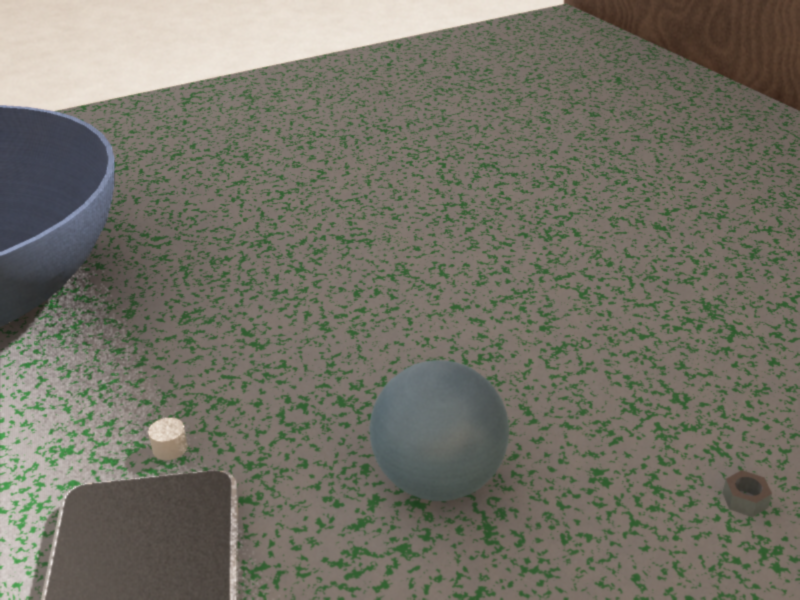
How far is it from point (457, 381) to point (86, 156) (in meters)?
0.290

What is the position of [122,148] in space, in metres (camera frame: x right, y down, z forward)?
(-0.193, -0.105, 0.686)

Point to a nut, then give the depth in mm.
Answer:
(749, 486), 408 mm

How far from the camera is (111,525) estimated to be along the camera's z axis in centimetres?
39.0

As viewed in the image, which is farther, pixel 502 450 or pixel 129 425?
pixel 129 425

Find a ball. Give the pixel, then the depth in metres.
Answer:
[439, 430], 0.374 metres

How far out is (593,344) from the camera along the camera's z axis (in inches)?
19.45

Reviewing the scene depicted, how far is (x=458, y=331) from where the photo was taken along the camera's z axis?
0.505 meters

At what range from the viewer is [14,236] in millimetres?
577

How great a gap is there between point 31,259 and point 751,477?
332mm

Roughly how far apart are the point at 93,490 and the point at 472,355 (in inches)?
7.43

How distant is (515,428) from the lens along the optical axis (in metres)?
0.444

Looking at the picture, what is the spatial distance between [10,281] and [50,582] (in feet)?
0.496

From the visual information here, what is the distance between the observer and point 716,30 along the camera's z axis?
0.774m

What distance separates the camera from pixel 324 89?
2.510 ft

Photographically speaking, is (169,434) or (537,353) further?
(537,353)

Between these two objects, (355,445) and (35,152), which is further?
(35,152)

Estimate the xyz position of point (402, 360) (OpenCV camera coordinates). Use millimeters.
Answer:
(1, 30, 486)

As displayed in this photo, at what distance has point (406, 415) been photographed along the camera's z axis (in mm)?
379
